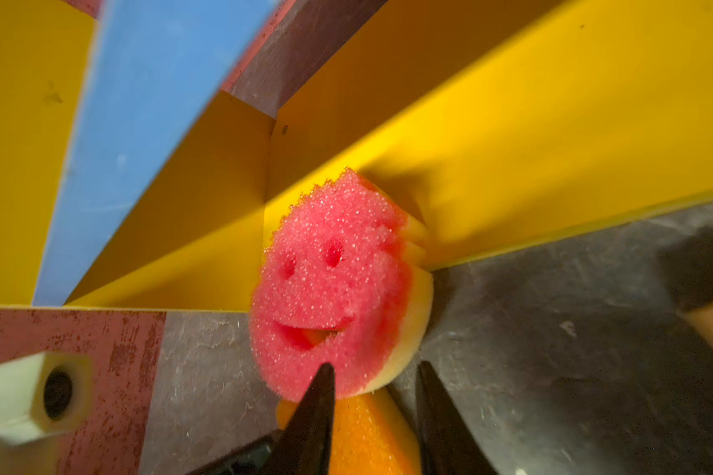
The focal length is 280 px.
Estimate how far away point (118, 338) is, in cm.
45.3
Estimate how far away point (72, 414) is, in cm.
13.2
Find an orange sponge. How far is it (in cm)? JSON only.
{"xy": [374, 444], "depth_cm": 13.4}
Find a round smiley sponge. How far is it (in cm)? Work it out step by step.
Pixel: (340, 306)
Opposite edges: (271, 388), (406, 212)
Size in pixels = √((406 - 271)² + (388 - 212)²) = 222 px
Actual size ≈ 10.7 cm
Distance from the camera = focal length · actual size / size in pixels = 280 · 10.7 / 222 = 13.5 cm
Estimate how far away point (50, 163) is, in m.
0.181
